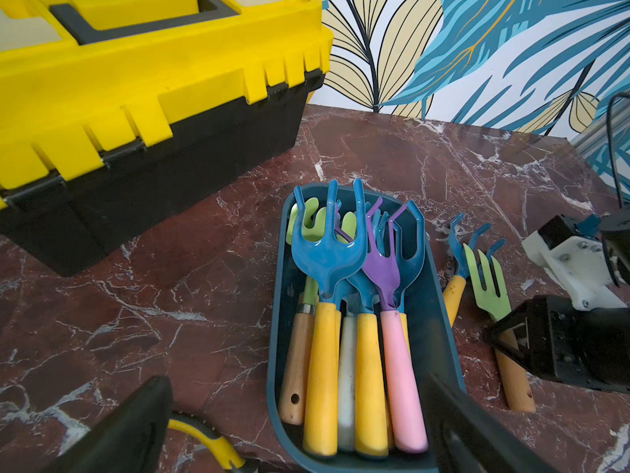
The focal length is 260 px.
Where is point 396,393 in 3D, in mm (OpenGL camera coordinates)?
(68, -124, -229)

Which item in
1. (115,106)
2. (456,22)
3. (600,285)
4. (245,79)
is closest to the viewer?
(115,106)

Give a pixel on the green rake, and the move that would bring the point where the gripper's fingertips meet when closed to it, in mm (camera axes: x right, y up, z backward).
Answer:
(488, 282), offset (229, -5, -264)

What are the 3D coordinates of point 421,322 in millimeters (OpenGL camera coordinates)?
(109, -83, -284)

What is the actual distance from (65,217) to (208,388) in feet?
0.591

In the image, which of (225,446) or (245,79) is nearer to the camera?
(225,446)

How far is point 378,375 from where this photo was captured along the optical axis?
232 mm

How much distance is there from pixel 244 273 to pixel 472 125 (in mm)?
584

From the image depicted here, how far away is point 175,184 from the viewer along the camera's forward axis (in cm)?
27.0

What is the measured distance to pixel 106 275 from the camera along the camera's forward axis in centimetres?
25.7

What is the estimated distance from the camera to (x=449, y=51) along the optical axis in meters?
0.469

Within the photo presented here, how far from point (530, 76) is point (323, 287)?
594mm

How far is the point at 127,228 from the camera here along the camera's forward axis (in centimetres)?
26.1

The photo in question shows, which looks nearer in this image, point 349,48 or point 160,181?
point 160,181

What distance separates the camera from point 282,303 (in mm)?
268

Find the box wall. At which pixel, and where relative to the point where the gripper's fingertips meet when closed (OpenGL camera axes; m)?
(427, 311), offset (0.121, -0.022, -0.184)

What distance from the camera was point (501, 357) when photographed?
319 millimetres

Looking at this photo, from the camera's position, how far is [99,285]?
250 mm

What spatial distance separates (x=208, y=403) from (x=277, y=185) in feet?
0.839
